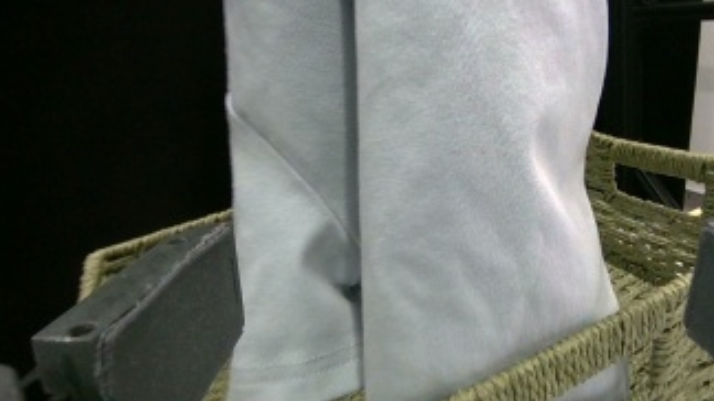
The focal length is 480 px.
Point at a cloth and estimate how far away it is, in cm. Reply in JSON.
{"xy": [417, 51], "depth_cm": 15.0}
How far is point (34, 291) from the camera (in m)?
0.886
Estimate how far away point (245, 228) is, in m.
0.177
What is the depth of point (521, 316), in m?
0.172
